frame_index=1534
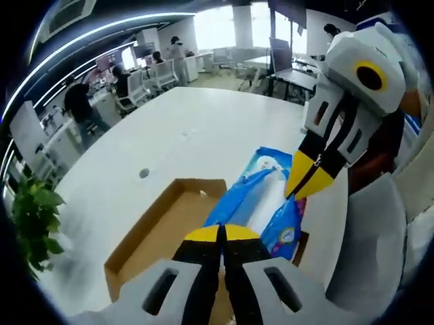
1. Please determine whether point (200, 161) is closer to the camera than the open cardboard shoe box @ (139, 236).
No.
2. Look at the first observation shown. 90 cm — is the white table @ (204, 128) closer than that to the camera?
Yes.
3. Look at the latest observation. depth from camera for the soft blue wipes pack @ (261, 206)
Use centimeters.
13.2 cm.
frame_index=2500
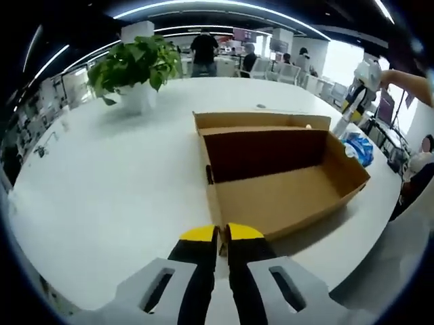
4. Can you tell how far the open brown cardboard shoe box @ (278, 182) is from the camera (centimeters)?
25.9 cm.
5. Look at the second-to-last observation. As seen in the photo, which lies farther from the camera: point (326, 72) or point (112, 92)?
Point (112, 92).
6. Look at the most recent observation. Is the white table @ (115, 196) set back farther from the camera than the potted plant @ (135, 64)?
No.
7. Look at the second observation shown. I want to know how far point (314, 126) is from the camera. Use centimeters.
31.4 cm.
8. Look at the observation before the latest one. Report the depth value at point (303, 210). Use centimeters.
12.6 cm.
